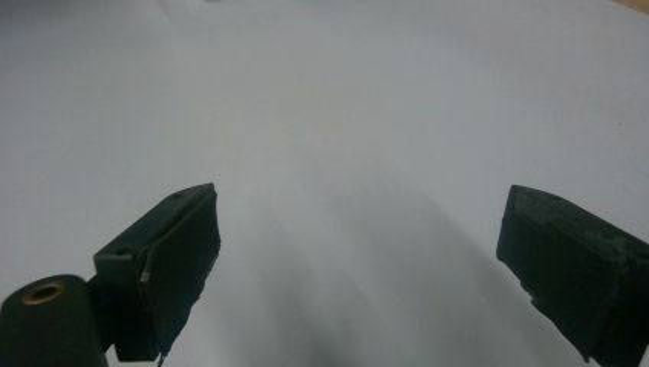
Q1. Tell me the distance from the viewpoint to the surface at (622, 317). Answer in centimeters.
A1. 6.1 centimeters

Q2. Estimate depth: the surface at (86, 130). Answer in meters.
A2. 0.217 meters

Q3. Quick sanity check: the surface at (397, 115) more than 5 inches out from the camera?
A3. yes

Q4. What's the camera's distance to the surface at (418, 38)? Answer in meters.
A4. 0.277 meters

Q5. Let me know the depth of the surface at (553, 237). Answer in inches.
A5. 2.9 inches

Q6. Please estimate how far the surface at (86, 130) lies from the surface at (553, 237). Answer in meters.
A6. 0.256 meters

